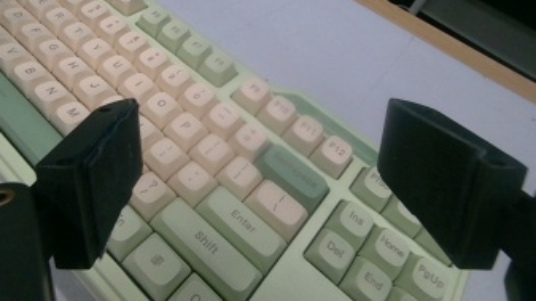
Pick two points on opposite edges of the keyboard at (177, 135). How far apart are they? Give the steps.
True size: about 13.8 cm
Endpoints: (81, 279), (230, 57)
Size in the image = sqrt((230 - 81)^2 + (279 - 57)^2) = 267 px
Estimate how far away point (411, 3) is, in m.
1.503
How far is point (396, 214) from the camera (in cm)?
17.0
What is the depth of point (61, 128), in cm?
16.9
